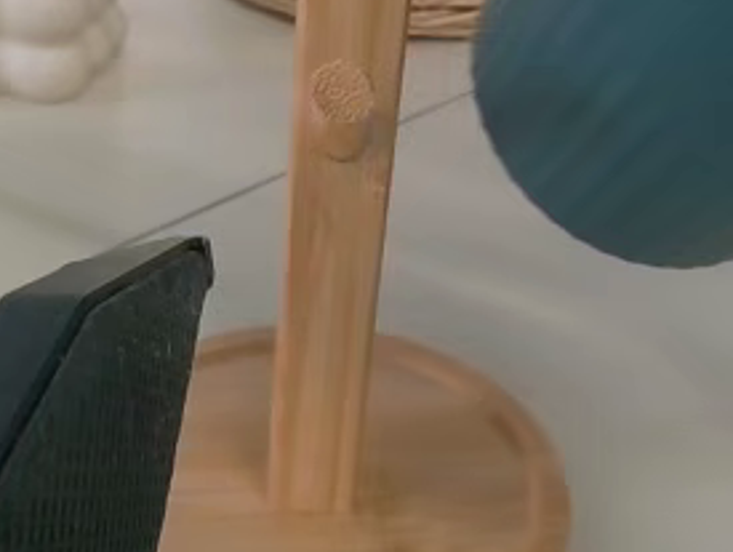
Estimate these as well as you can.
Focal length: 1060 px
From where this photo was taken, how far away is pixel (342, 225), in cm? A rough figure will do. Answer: 20 centimetres
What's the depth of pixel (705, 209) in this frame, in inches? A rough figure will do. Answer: 6 inches
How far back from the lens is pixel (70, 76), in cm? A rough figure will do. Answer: 46 centimetres
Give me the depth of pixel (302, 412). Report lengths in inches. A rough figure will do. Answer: 9 inches
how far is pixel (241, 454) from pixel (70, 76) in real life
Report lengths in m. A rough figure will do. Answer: 0.26 metres
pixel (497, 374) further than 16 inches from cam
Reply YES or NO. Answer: NO
